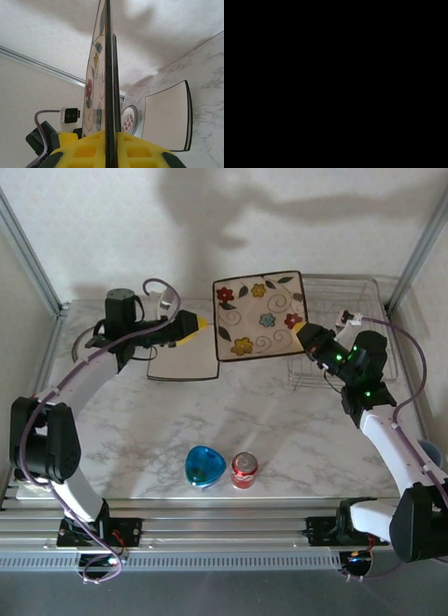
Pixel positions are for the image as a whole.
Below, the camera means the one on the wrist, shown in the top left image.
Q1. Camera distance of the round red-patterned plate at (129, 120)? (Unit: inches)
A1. 26.9 in

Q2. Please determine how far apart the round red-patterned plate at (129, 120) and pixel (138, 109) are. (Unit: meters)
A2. 0.077 m

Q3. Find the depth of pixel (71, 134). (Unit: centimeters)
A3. 28.0 cm

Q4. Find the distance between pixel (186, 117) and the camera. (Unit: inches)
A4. 15.4 in

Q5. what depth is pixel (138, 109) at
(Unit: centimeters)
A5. 71.2 cm

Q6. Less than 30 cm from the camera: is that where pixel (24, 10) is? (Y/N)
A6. N

